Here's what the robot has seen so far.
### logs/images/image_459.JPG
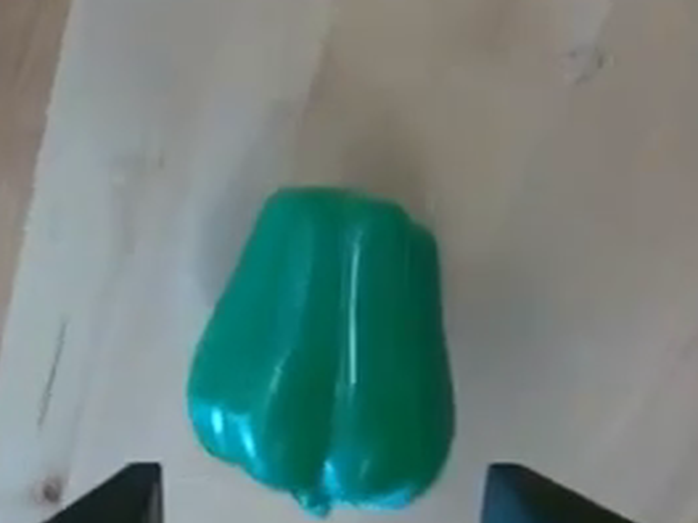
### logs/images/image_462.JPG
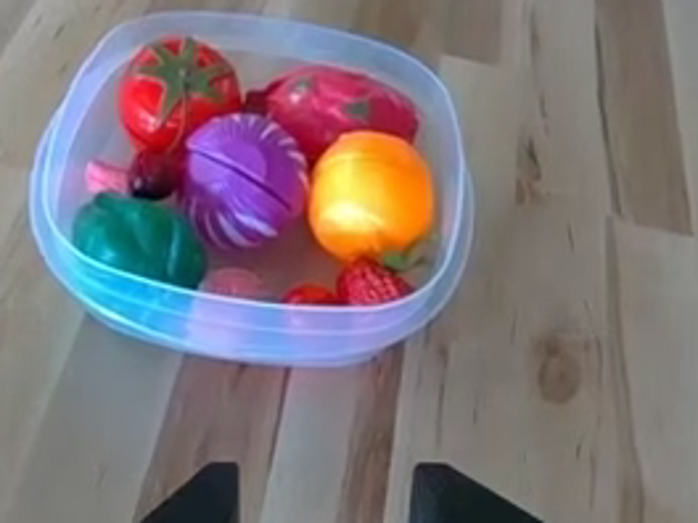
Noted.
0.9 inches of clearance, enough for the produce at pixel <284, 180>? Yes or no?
no
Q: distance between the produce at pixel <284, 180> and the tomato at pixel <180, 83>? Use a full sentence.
The vector from the produce at pixel <284, 180> to the tomato at pixel <180, 83> has a length of 2.6 inches.
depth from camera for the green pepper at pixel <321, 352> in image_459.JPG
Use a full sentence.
Looking through the camera, the green pepper at pixel <321, 352> in image_459.JPG is about 5.4 inches away.
